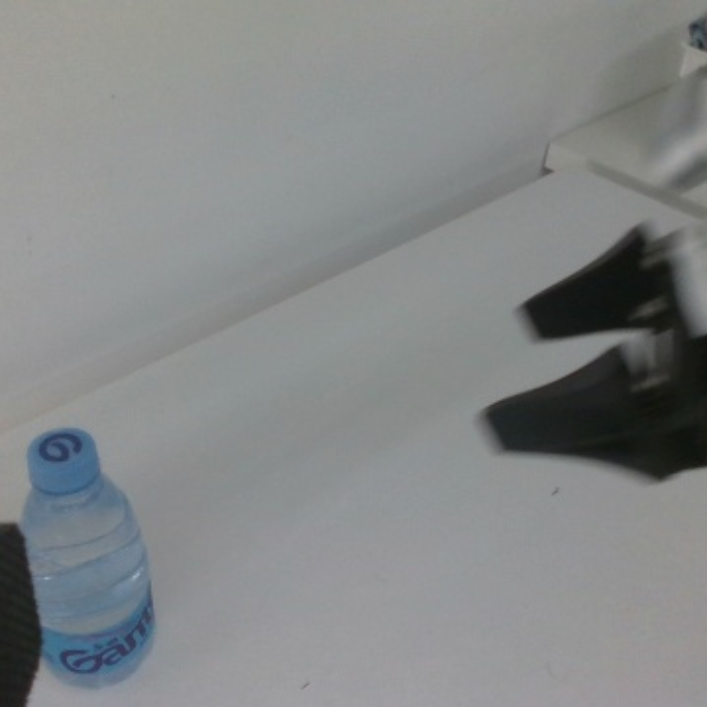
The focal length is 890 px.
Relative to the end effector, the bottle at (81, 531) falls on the left.
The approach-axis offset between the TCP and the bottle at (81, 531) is 27.0cm.
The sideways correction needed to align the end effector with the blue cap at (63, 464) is 13.4cm to the left.
